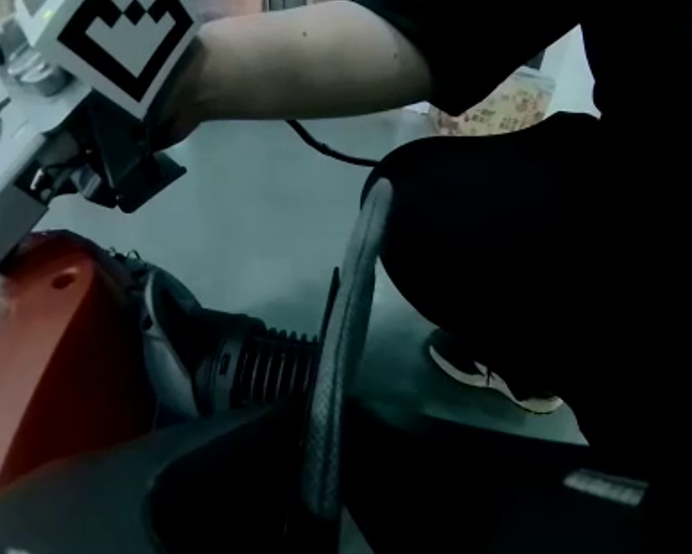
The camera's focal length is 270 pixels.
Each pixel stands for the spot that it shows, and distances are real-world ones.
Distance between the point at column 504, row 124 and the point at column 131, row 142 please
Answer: 181.9 centimetres.
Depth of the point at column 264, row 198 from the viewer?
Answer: 86.4 centimetres.
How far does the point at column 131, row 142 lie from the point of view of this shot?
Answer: 10.7 centimetres.
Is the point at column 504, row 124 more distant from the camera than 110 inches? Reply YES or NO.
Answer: NO.
